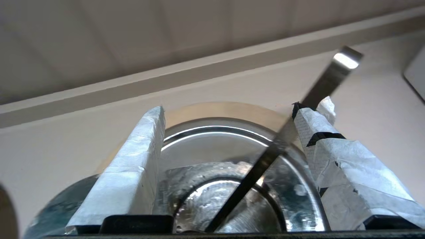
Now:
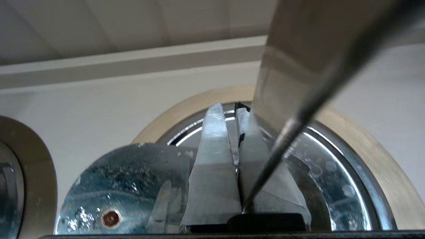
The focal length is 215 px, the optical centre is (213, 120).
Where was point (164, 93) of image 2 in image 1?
[135, 114]
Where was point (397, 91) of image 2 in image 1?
[346, 86]
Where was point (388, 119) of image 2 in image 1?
[340, 113]
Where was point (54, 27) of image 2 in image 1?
[21, 67]
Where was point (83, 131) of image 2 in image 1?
[60, 162]
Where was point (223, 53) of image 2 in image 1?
[186, 71]
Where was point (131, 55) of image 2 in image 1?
[99, 84]
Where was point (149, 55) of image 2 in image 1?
[116, 81]
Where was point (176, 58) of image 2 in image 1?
[142, 81]
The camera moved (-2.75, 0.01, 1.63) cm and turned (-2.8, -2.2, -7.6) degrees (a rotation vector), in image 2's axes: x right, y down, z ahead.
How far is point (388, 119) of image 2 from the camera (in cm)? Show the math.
Match in image 1: (340, 113)
Lens distortion: small
Corrected for the turn = (340, 113) rotated by (2.8, 2.2, 7.6) degrees = (352, 120)
Disparity in x = 352 - 388 = -36 px
Pixels from centre = 352 - 213 = 139 px
Depth = (focal length * move right - pixels from centre * move ahead) / disparity = (215 * (-2.75) - 139 * 1.63) / (-36) = (-591.25 - 226.57) / (-36) = -817.82 / (-36) = 22.7 cm
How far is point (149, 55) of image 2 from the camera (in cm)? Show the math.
Match in image 1: (116, 81)
Lens distortion: small
Corrected for the turn = (116, 81) rotated by (2.8, 2.2, 7.6) degrees = (131, 59)
Disparity in x = 131 - 149 = -18 px
Pixels from centre = 131 - 213 = -82 px
Depth = (focal length * move right - pixels from centre * move ahead) / disparity = (215 * (-2.75) - (-82) * 1.63) / (-18) = (-591.25 - (-133.66)) / (-18) = -457.59 / (-18) = 25.4 cm
